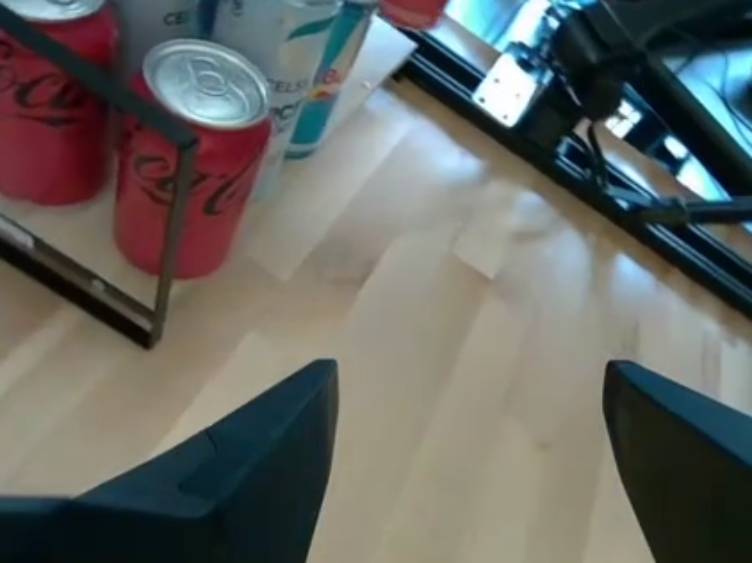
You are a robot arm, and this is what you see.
Before grasping the red Coca-Cola can at (x=38, y=114), what lateral and vertical alignment move is needed? I'd say 7.3 inches left and 1.5 inches up.
Along the approach direction, how far is the red Coca-Cola can at (x=38, y=114) past the fingertips? Approx. 6.9 inches.
